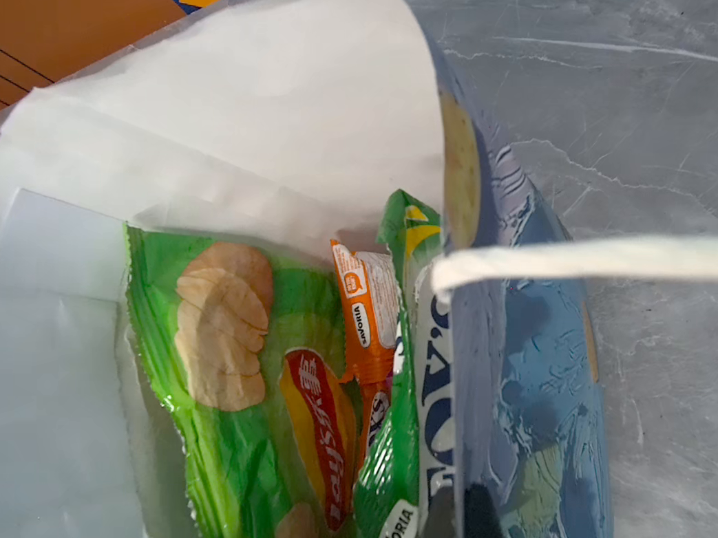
point x=172, y=174 depth: 21.4 centimetres
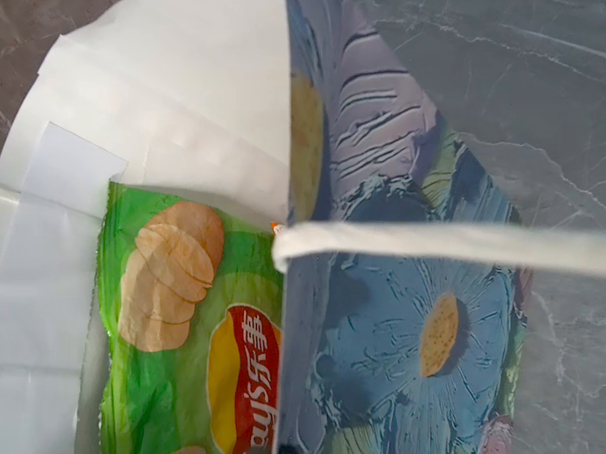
point x=229, y=340 depth: 20.5 centimetres
